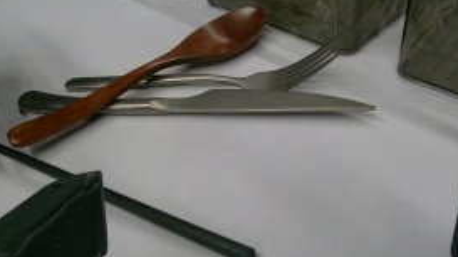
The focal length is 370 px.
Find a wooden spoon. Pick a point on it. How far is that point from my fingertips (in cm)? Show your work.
Where the fingertips would meet: at (269, 177), depth ≈ 11.2 cm
Wooden spoon: at (227, 34), depth ≈ 24.4 cm
Ahead = object depth - fingertip depth = 24.4 - 11.2 = 13.2 cm
Right of the fingertips ≈ -1.8 cm
Down from the fingertips ≈ -8.8 cm
Distance = √(ahead² + right² + down²) = √(13.2² + (-1.8)² + (-8.8)²) = 16.0 cm
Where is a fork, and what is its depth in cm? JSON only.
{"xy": [279, 79], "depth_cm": 22.0}
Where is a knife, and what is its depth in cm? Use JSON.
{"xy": [218, 101], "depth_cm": 21.3}
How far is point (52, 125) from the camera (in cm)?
20.9
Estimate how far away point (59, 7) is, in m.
0.364
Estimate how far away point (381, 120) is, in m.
0.188
